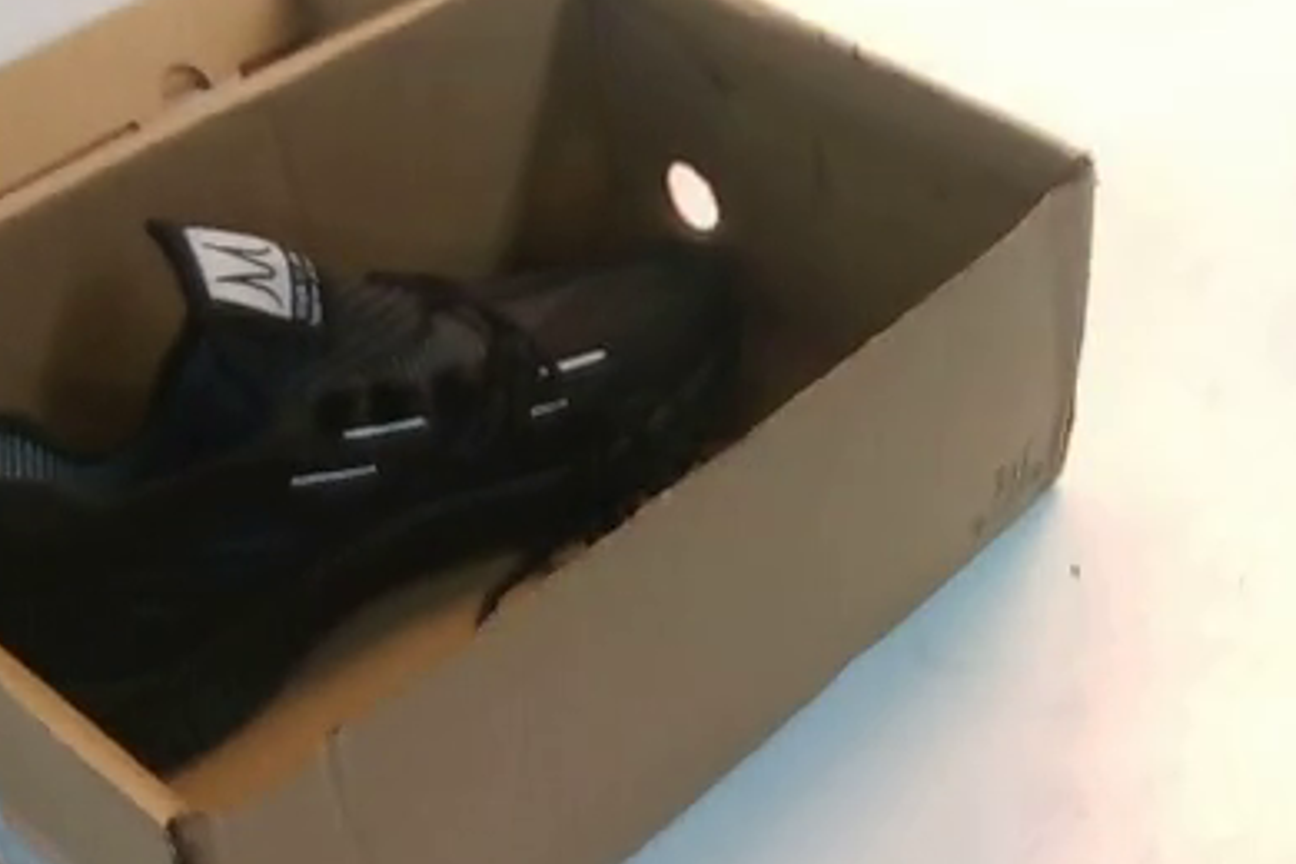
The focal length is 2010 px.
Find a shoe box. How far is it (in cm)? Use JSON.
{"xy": [463, 81], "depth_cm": 63.4}
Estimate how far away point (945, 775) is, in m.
0.58
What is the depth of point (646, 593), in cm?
48.5
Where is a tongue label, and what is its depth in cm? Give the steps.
Location: (247, 274)
Endpoints: (194, 260), (316, 291)
Size in pixels = √((316 − 194)² + (291 − 260)²) = 126 px
True size ≈ 3.5 cm
Depth = focal length × true size ÷ size in pixels = 2010 × 3.5 ÷ 126 = 55.8 cm
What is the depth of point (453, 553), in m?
0.62
